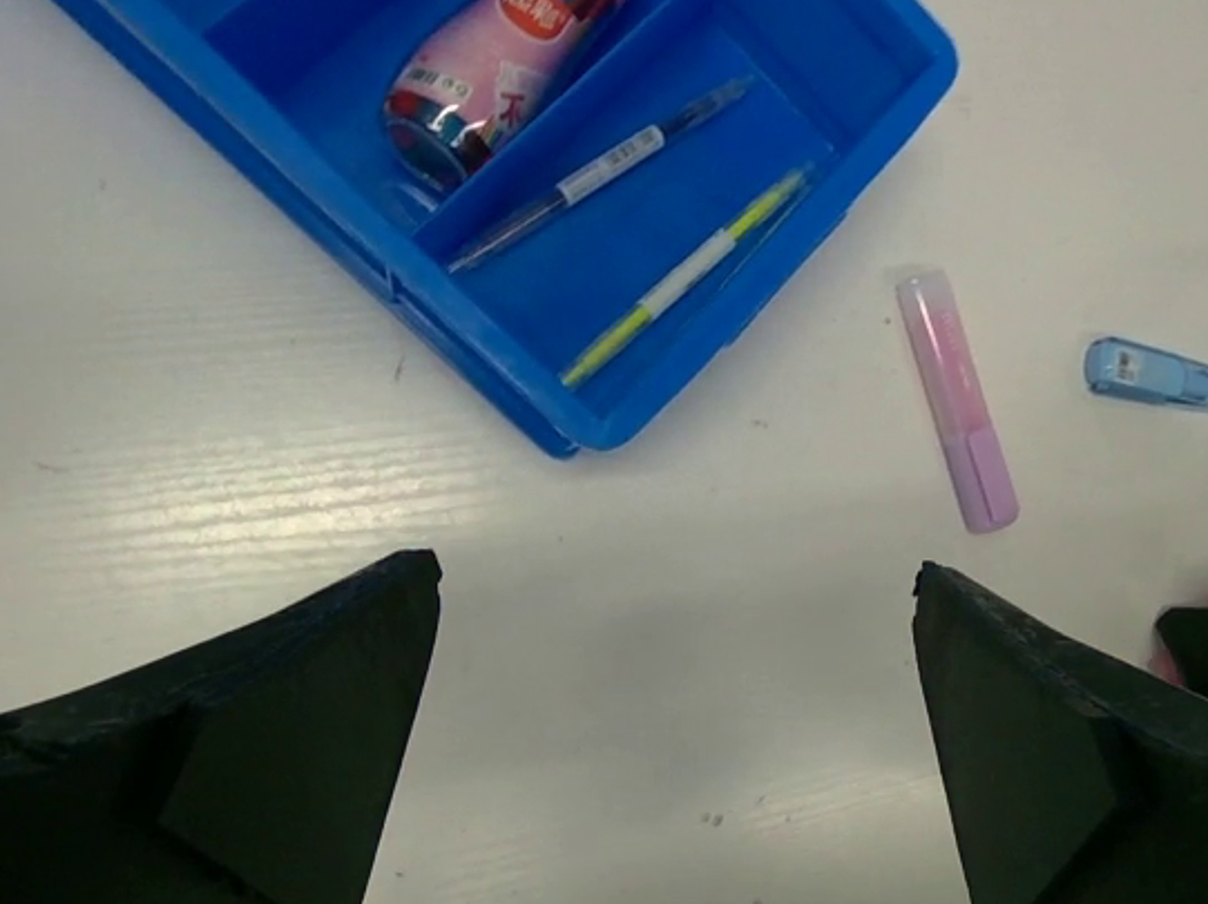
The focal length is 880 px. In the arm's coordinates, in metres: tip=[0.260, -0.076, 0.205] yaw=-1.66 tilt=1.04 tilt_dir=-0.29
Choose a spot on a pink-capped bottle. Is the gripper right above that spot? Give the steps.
Pink-capped bottle: pixel (470, 90)
Going straight down, the gripper lands at: (531, 582)
Gap right in the image ≈ -0.032 m
Gap up in the image ≈ 0.161 m
Image right, in the arm's axes = (cos(yaw), sin(yaw)) = (cos(-1.66), sin(-1.66)) = (-0.089, -0.996)
Image up, in the arm's axes = (-sin(yaw), cos(yaw)) = (0.996, -0.089)
Move = gap right × image right + gap up × image up = -0.032 × (-0.089, -0.996) + 0.161 × (0.996, -0.089) = (0.163, 0.018) m
Goal = tip + move = (0.260, -0.076) + (0.163, 0.018) = (0.423, -0.058) m
Length of the move = √(0.163² + 0.018²) = 0.164 m
Lined up (within 0.02 m)? 0.164 ≥ 0.02, so no
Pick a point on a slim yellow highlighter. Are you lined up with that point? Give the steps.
Slim yellow highlighter: pixel (717, 248)
Going straight down, the gripper lands at: (531, 582)
Gap right in the image ≈ 0.065 m
Gap up in the image ≈ 0.132 m
Image right, in the arm's axes = (cos(yaw), sin(yaw)) = (cos(-1.66), sin(-1.66)) = (-0.089, -0.996)
Image up, in the arm's axes = (-sin(yaw), cos(yaw)) = (0.996, -0.089)
Move = gap right × image right + gap up × image up = 0.065 × (-0.089, -0.996) + 0.132 × (0.996, -0.089) = (0.126, -0.076) m
Goal = tip + move = (0.260, -0.076) + (0.126, -0.076) = (0.386, -0.152) m
Length of the move = √(0.126² + (-0.076)²) = 0.147 m
Lined up (within 0.02 m)? 0.147 ≥ 0.02, so no
